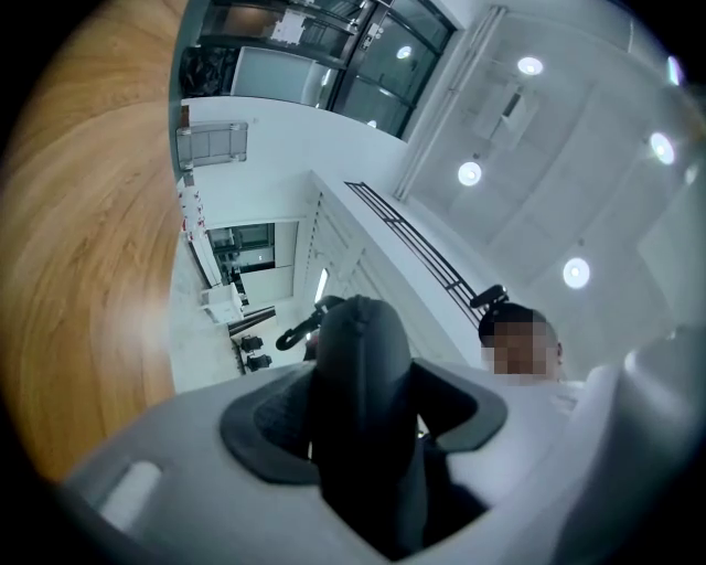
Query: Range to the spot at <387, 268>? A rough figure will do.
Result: 71 inches
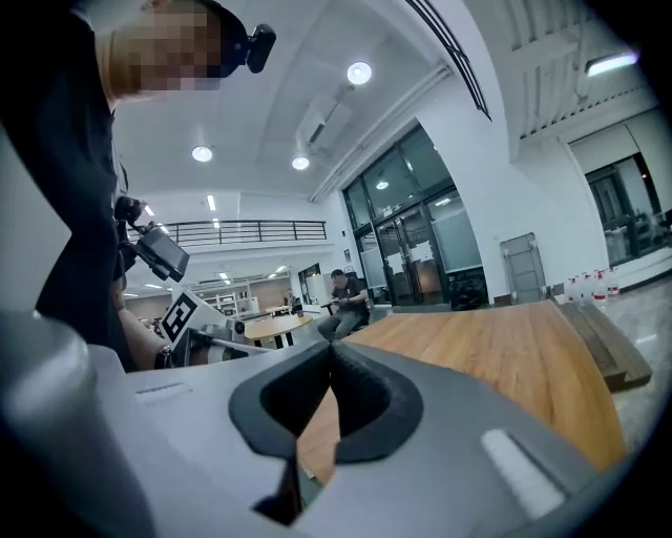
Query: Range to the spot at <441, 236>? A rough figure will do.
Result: 119 inches
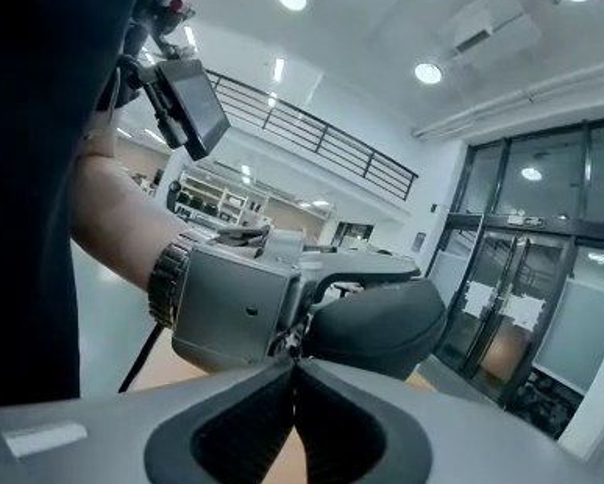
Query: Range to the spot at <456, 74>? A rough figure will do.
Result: 135 inches
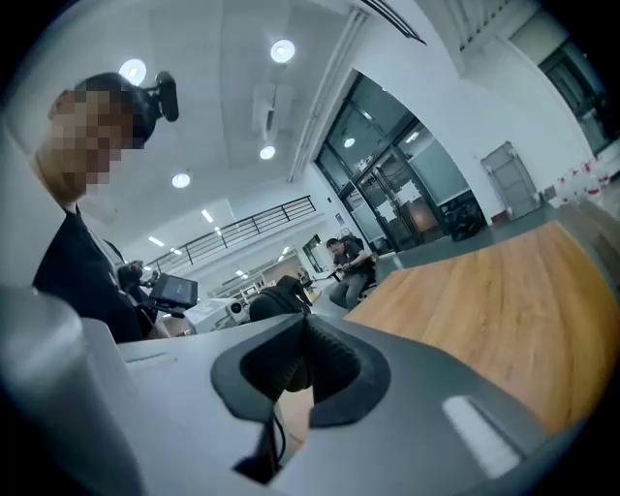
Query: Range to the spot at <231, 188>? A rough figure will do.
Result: 199 inches
